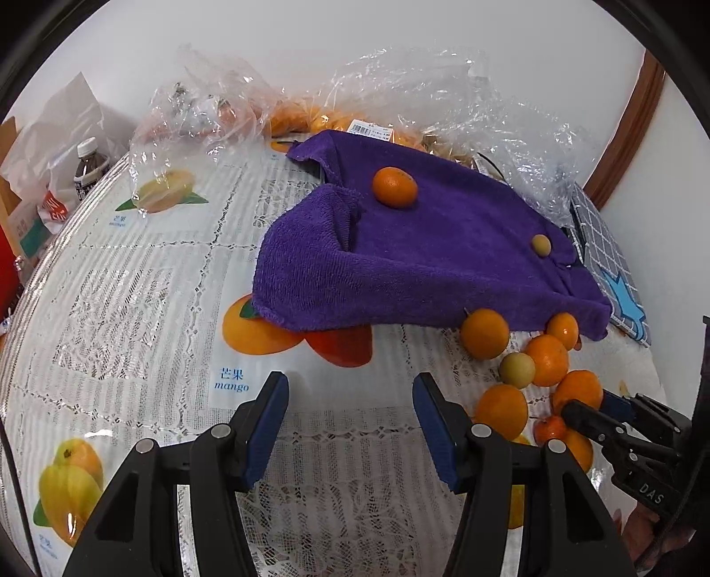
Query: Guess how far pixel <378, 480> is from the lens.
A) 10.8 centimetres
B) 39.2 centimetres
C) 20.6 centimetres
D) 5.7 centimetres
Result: A
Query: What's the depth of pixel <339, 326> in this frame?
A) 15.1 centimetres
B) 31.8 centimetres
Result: A
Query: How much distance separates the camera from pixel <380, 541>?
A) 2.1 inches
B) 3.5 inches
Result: B
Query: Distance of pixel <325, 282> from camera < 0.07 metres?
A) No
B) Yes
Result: A
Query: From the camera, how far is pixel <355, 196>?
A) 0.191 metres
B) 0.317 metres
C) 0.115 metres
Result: A
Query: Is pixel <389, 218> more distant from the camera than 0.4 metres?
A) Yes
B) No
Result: B
